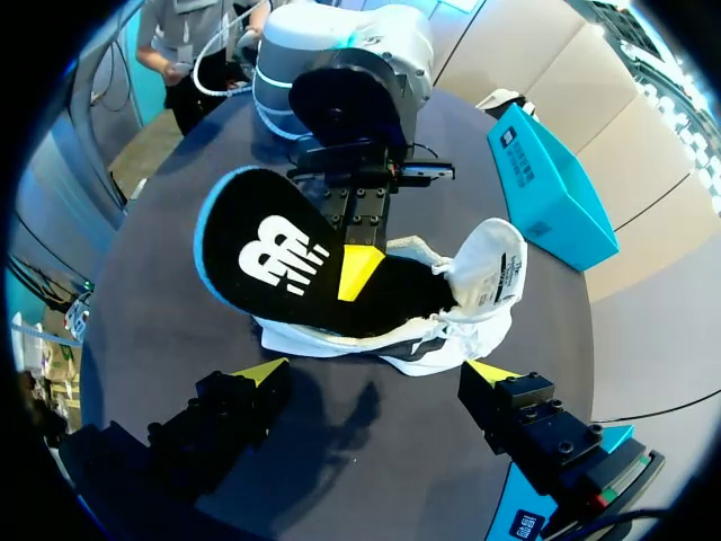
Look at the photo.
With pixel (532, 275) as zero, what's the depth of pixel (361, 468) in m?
About -0.183 metres.

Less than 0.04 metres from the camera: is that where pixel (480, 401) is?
No.

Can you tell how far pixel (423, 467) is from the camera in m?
About 0.207 metres.

